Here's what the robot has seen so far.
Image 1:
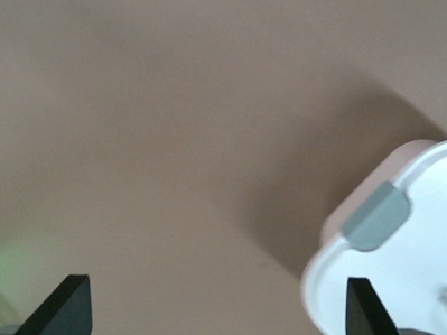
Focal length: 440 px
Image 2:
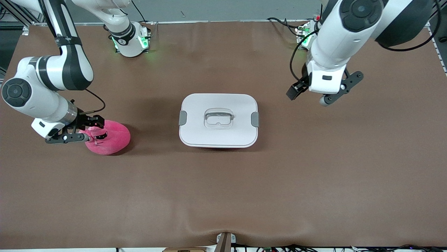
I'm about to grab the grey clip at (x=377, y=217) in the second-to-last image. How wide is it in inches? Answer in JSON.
{"value_in": 1.4}
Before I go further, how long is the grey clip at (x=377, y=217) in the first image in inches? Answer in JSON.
{"value_in": 2.7}
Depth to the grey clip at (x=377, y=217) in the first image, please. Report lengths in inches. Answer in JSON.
{"value_in": 14.9}
